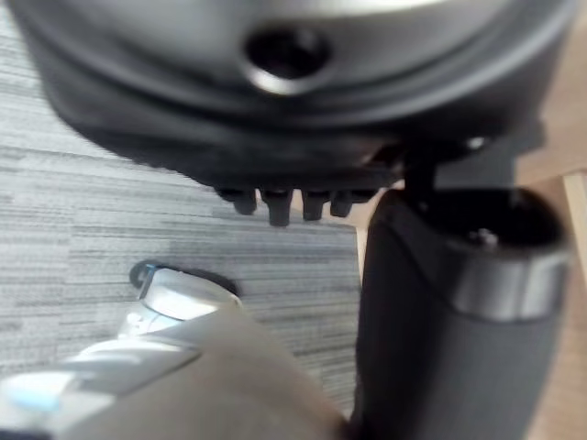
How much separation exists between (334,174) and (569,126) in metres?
0.30

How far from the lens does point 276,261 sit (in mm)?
608

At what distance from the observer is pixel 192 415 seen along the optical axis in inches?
3.10

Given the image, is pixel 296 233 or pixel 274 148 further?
pixel 296 233

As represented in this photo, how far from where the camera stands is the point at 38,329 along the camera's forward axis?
43.7 cm

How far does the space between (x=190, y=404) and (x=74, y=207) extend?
556 mm

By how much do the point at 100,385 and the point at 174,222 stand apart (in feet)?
1.72

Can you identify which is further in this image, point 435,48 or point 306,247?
point 306,247

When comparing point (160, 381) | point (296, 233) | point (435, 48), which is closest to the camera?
point (435, 48)

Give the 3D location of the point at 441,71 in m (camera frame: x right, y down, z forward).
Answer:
(0.019, -0.023, 0.038)

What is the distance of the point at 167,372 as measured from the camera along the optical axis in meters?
0.07

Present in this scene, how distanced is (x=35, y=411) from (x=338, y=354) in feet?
2.07

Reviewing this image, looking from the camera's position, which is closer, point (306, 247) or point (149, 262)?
point (149, 262)

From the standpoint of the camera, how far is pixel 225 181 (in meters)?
0.06

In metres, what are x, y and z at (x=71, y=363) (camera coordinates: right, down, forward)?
(-0.076, 0.041, 0.088)

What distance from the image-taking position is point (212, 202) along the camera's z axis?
574 mm

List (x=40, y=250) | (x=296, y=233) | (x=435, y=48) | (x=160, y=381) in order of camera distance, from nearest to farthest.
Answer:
(x=435, y=48), (x=160, y=381), (x=40, y=250), (x=296, y=233)

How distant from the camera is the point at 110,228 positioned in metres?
0.50

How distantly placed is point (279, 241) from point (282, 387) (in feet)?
1.78

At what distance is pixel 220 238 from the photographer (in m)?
0.57

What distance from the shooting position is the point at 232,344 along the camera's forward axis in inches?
4.08

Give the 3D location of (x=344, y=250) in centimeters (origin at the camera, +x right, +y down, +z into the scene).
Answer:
(9.6, 3.3, 68.1)

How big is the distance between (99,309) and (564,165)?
69.5 cm
